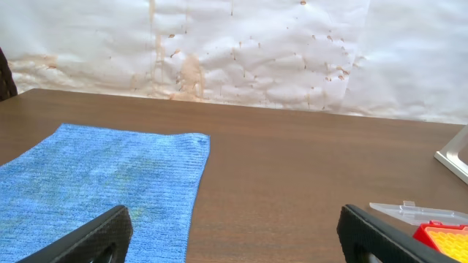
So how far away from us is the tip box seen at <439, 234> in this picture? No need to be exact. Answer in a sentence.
The range from the camera to the tip box seen at <439, 234> is 24 centimeters.
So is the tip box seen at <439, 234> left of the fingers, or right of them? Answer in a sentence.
Relative to my fingers, the tip box seen at <439, 234> is on my right.
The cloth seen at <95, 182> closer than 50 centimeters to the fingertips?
yep
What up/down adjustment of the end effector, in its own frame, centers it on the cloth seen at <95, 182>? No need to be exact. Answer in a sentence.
For the arm to point straight at the cloth seen at <95, 182>, its up/down shift in the end effector's frame is 14 centimeters down.
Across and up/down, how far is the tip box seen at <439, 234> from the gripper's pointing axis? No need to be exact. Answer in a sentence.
To line the gripper up with the tip box seen at <439, 234> in its own frame, it should move 21 centimeters right and 12 centimeters down.
